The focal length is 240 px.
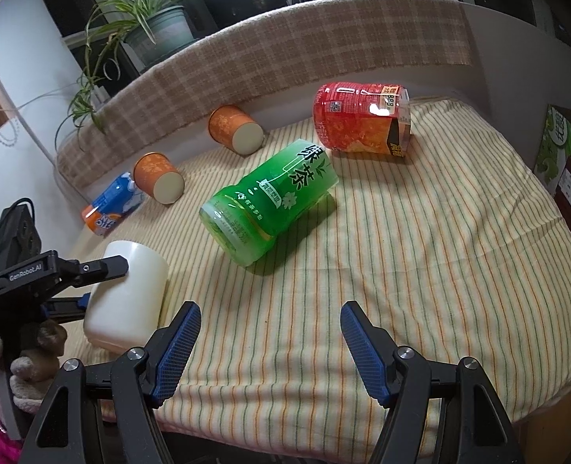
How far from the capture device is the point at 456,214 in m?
0.173

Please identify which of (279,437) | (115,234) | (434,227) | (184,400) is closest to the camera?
(279,437)

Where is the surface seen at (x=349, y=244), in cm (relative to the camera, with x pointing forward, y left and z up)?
(19.7, -5.3, -1.0)

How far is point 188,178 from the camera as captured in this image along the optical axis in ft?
1.219

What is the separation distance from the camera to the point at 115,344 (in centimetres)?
15.9

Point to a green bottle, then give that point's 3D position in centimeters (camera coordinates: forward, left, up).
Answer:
(271, 204), at (18.6, 1.0, 2.1)

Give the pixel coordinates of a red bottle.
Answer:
(362, 115)

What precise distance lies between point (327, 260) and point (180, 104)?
0.361m

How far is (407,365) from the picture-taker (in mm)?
61

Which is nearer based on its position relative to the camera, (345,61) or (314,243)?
(314,243)

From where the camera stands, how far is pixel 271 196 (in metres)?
0.186

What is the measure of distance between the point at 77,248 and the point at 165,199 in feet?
1.053

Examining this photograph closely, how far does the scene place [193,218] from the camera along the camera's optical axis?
29.4 cm

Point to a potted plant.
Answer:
(149, 23)

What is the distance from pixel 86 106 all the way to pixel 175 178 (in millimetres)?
281

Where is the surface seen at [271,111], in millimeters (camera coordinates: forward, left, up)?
(370, 20, 201)

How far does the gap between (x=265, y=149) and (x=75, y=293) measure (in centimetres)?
41.2

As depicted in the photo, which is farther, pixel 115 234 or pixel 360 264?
pixel 115 234

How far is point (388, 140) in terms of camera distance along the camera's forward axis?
0.688 feet

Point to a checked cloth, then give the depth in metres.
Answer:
[275,62], 0.302 metres

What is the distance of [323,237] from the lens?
0.689ft
